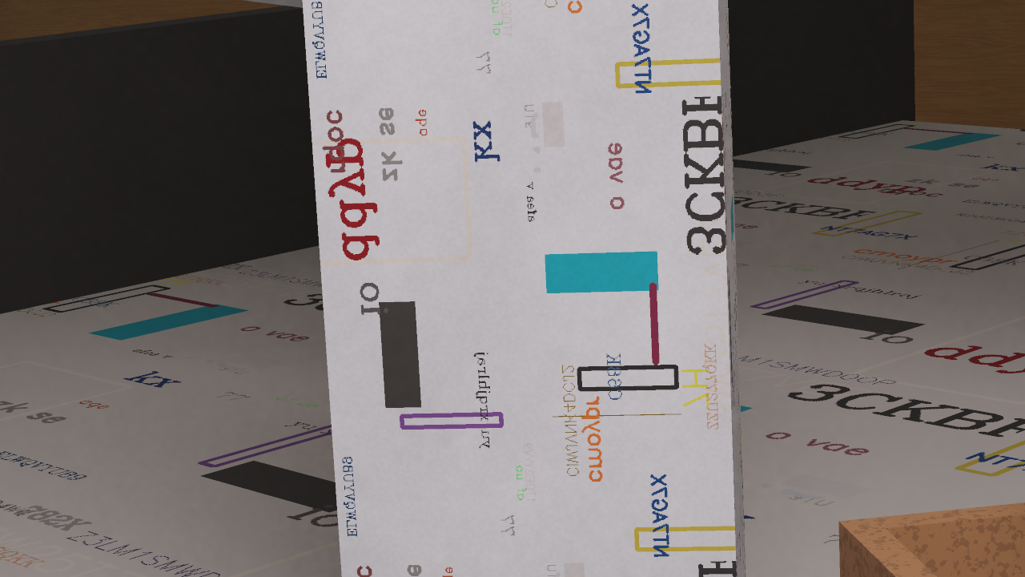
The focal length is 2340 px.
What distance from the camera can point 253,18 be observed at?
101.3 centimetres

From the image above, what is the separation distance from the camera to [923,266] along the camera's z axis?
3.087 feet

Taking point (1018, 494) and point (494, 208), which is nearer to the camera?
point (494, 208)

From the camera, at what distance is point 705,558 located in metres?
0.424

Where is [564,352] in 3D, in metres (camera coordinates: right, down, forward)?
(0.009, 0.011, 0.419)

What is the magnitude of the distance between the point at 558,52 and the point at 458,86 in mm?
19

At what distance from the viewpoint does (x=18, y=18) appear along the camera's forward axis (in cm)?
461.3

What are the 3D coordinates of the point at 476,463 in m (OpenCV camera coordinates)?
(-0.007, 0.032, 0.425)

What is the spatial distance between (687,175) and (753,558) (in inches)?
8.19

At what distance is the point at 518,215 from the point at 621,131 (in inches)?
0.93

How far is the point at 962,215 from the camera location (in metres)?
1.047

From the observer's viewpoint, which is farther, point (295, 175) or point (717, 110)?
point (295, 175)

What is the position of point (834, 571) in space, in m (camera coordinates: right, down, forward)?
(0.080, 0.071, 0.582)

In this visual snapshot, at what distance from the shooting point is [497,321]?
16.51 inches

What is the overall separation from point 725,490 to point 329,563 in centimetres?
20.9

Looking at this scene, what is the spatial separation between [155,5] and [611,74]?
4.165m

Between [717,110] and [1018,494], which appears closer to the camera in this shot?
[717,110]

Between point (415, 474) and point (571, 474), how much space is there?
0.094 feet

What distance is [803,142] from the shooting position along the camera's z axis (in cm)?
128.4

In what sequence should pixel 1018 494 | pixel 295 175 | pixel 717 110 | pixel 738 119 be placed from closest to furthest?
pixel 717 110
pixel 1018 494
pixel 295 175
pixel 738 119

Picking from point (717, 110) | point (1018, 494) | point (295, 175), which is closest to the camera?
point (717, 110)

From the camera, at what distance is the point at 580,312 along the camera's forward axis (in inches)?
16.43

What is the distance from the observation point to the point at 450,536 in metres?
0.429
